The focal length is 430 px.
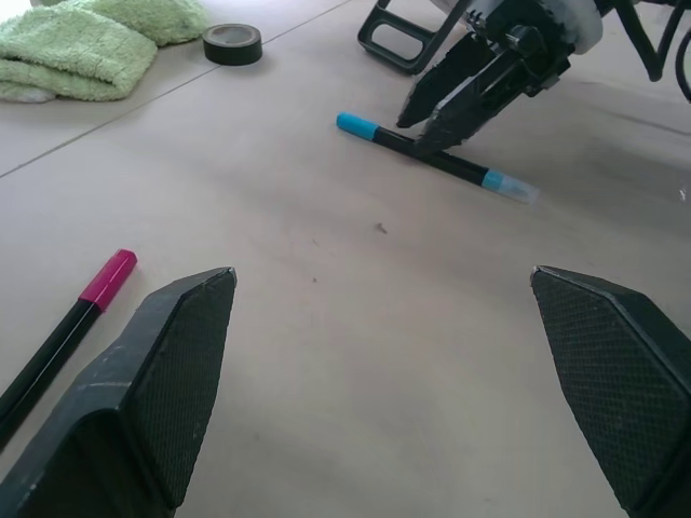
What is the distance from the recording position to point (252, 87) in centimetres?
33.6

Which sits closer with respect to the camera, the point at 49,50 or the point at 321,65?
the point at 49,50

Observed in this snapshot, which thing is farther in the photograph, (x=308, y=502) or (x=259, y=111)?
(x=259, y=111)

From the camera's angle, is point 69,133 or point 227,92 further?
point 227,92

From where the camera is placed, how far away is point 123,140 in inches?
11.00

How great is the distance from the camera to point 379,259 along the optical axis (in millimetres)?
221

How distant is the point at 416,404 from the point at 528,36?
7.50 inches

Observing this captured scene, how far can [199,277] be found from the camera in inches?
3.55

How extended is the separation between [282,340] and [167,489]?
12.1 cm

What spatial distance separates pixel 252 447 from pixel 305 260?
93mm

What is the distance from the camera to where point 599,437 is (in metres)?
0.075

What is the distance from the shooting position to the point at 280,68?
1.184ft

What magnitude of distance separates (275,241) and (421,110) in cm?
14.6

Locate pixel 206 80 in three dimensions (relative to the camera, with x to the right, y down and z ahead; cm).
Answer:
(-11.2, -14.6, 34.1)

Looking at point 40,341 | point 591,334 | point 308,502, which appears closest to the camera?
point 591,334

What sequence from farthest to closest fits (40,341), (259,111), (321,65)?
(321,65)
(259,111)
(40,341)

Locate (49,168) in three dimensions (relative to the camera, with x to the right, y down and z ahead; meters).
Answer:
(-0.180, -0.056, 0.255)

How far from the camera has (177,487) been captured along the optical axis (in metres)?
0.067

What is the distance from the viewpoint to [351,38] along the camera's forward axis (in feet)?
1.345

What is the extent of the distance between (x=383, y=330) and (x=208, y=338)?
0.118 metres

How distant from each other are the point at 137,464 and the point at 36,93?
0.337m

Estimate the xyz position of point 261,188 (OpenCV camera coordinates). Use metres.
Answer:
(-0.050, -0.043, 0.254)

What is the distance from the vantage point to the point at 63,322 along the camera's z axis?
7.03 inches
